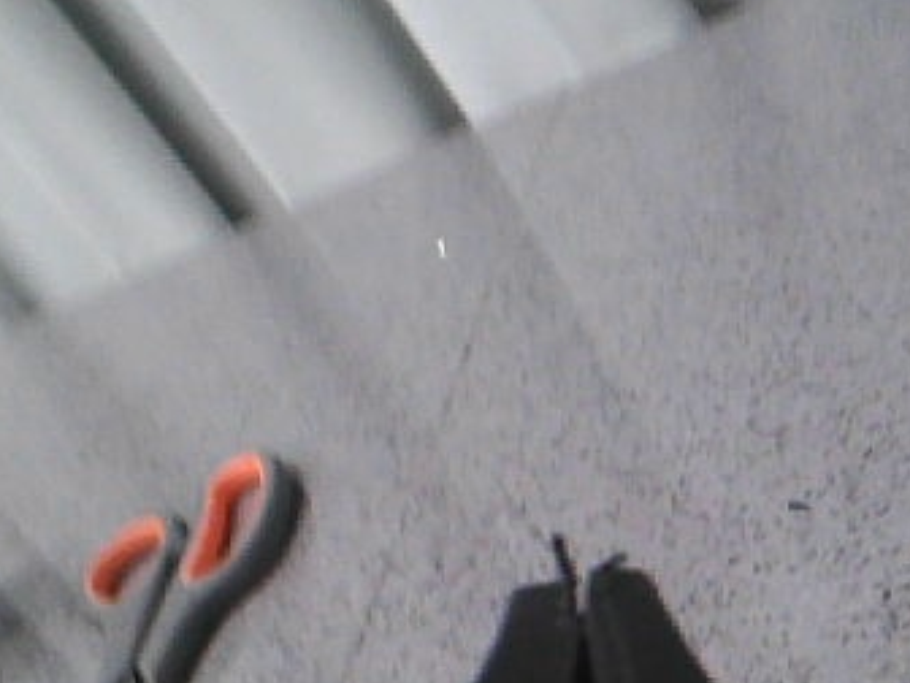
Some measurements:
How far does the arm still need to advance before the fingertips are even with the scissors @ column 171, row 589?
9.7 inches
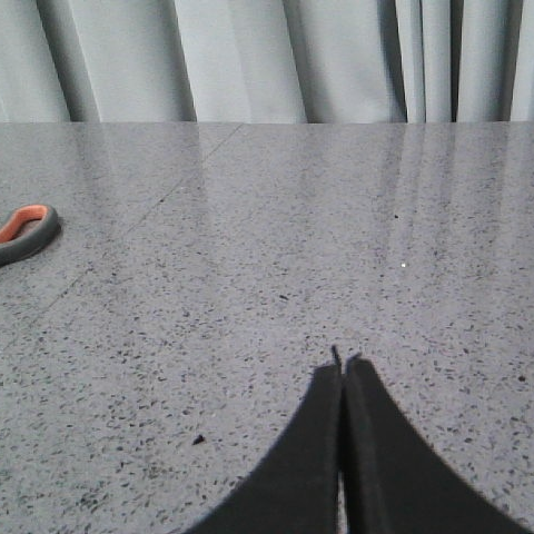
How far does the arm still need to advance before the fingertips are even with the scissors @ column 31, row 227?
10.5 inches
